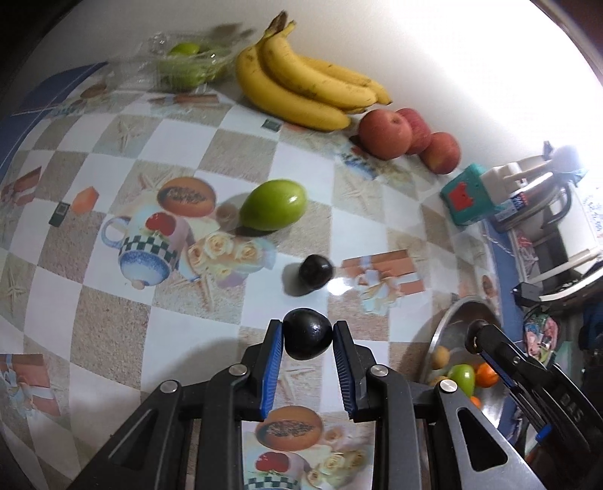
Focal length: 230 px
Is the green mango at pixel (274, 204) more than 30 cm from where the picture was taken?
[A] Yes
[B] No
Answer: [B] No
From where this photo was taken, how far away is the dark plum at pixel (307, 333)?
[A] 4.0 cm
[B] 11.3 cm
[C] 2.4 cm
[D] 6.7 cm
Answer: [B] 11.3 cm
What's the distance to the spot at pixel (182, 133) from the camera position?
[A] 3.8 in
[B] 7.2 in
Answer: [B] 7.2 in
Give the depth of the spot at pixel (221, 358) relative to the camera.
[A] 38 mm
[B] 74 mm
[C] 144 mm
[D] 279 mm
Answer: [C] 144 mm
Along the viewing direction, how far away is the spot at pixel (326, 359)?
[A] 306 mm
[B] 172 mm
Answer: [B] 172 mm
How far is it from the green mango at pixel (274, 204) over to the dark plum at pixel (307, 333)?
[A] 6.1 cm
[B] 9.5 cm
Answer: [B] 9.5 cm
